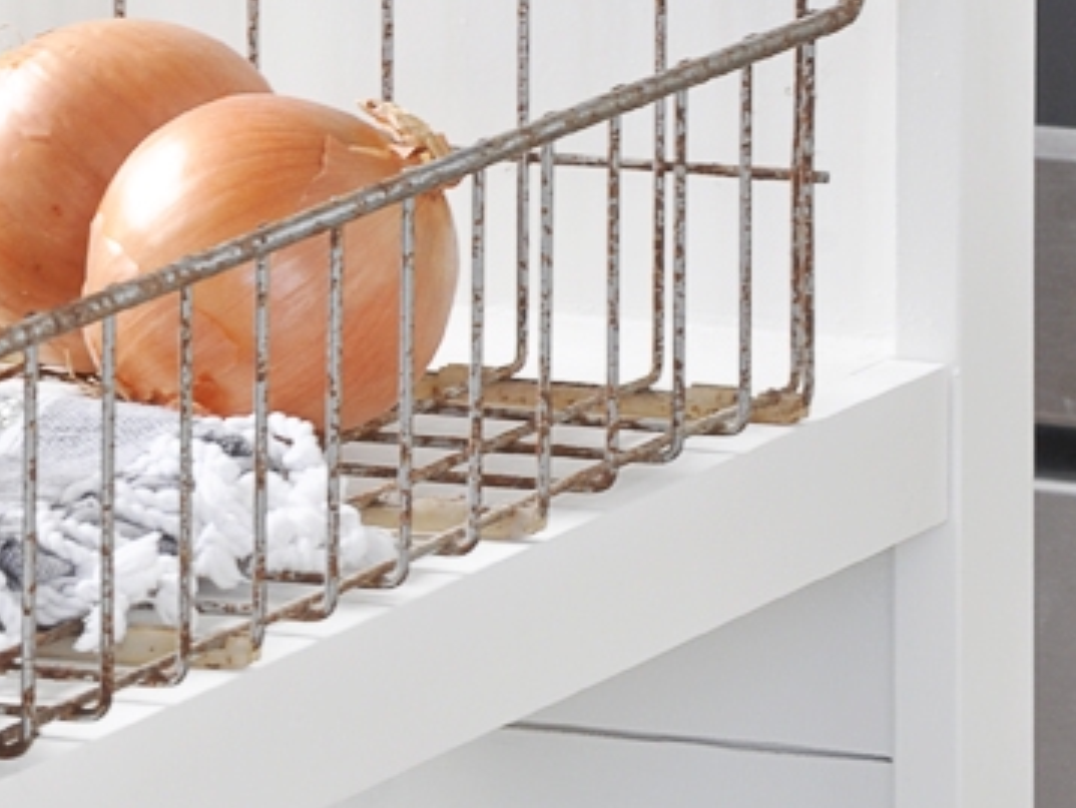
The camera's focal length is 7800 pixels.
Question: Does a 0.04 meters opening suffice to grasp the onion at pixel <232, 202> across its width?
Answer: no

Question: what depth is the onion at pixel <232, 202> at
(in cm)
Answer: around 188.7 centimeters

